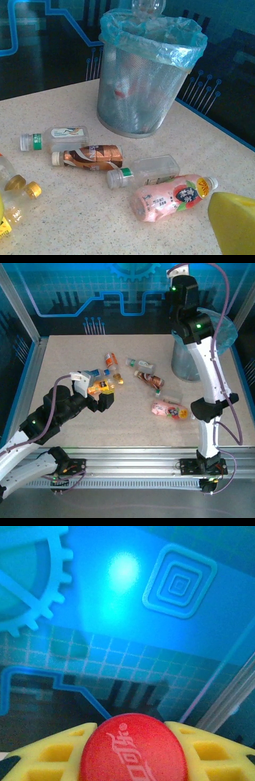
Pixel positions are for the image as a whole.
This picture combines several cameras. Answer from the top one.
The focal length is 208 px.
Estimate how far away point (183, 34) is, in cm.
55.1
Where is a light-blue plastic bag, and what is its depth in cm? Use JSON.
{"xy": [166, 48], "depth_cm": 42.3}
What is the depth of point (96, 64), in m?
0.818
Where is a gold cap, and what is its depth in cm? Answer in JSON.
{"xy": [34, 189], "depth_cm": 39.4}
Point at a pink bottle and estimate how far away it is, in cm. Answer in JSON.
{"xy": [174, 197], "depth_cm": 42.0}
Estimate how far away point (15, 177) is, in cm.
40.9
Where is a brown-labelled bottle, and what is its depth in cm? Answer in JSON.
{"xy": [88, 157], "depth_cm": 47.0}
